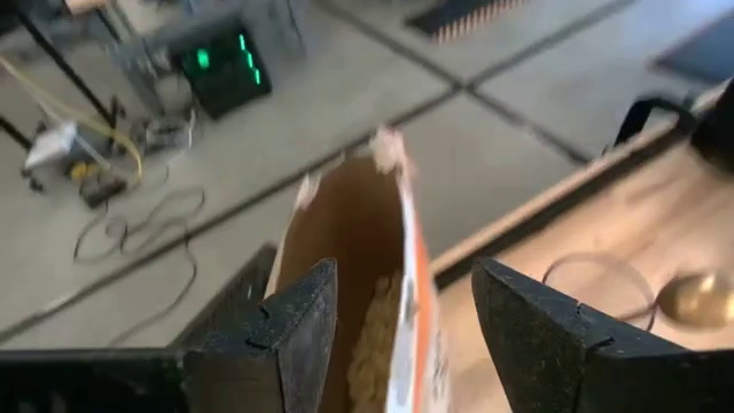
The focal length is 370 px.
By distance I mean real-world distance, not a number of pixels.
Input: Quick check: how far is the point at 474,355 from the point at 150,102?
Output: 2.90 m
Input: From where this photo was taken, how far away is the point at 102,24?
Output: 2.33 m
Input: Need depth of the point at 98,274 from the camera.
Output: 1.88 m
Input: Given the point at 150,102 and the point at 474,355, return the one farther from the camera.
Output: the point at 150,102
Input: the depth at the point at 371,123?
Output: 2.19 m
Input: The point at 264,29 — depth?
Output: 2.85 m
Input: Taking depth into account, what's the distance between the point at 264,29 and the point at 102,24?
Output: 1.04 m
